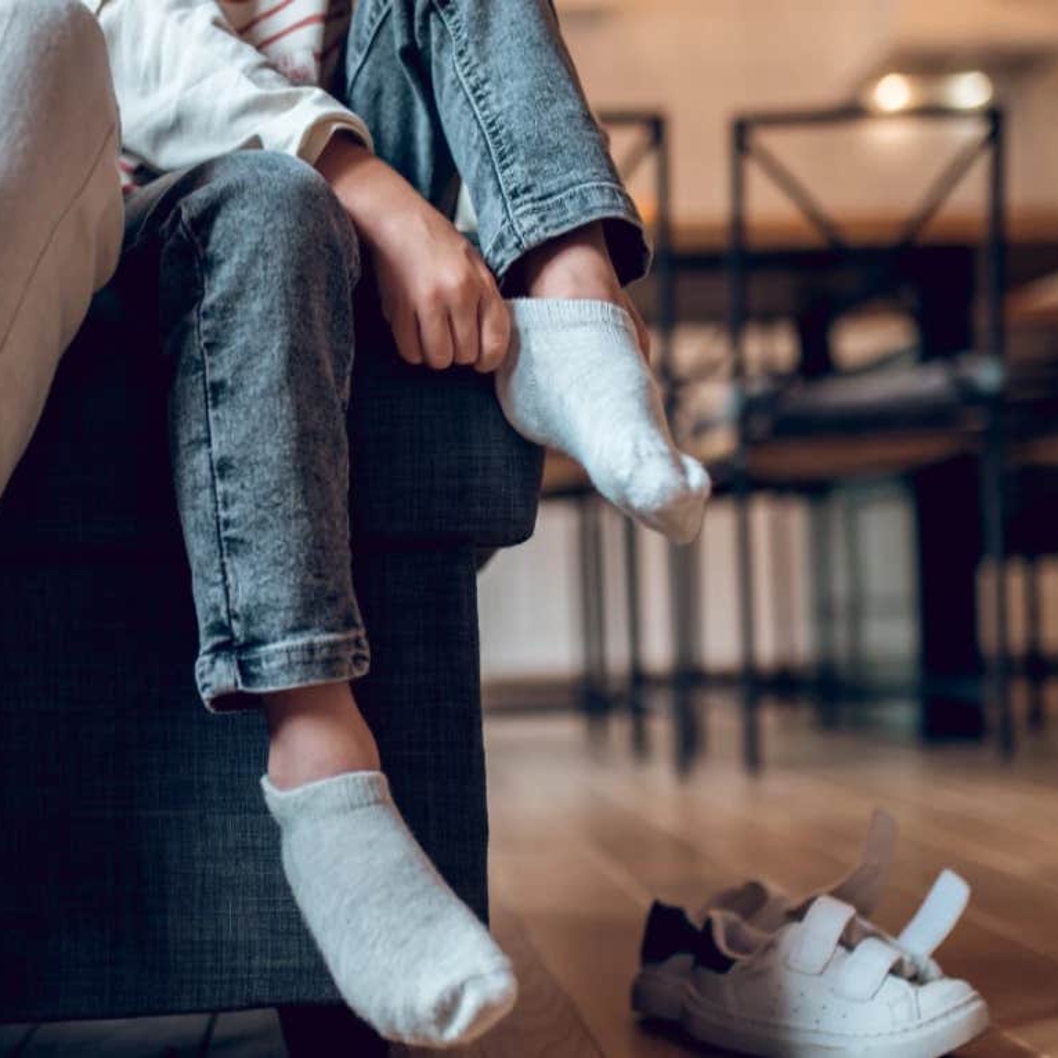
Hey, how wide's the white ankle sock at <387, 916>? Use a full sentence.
The breadth of the white ankle sock at <387, 916> is about 7 cm.
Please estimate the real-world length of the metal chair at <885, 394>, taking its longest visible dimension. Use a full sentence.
From one end to the other, the metal chair at <885, 394> is roughly 82 cm.
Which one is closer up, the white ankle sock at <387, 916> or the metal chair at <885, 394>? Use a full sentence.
Checking the white ankle sock at <387, 916> against the metal chair at <885, 394>, the one with less depth is the white ankle sock.
